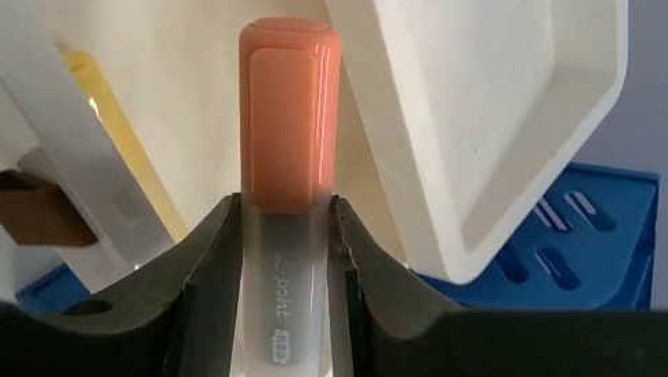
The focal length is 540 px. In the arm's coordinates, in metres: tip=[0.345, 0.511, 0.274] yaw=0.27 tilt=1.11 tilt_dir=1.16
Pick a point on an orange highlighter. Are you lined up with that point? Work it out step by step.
Orange highlighter: pixel (288, 55)
Spot straight below the gripper: (285, 205)
Gap right in the picture ~ -0.017 m
Gap up in the picture ~ 0.040 m
Picture right, in the arm's axes = (cos(yaw), sin(yaw)) = (cos(0.27), sin(0.27)) = (0.964, 0.267)
Picture up, in the arm's axes = (-sin(yaw), cos(yaw)) = (-0.267, 0.964)
Move = gap right * picture right + gap up * picture up = -0.017 * (0.964, 0.267) + 0.040 * (-0.267, 0.964) = (-0.027, 0.034) m
Target = tip + move = (0.345, 0.511) + (-0.027, 0.034) = (0.318, 0.545) m
Distance to move = sqrt((-0.027)**2 + 0.034**2) = 0.043 m
Lined up (within 0.02 m)? 0.043 >= 0.02, so no
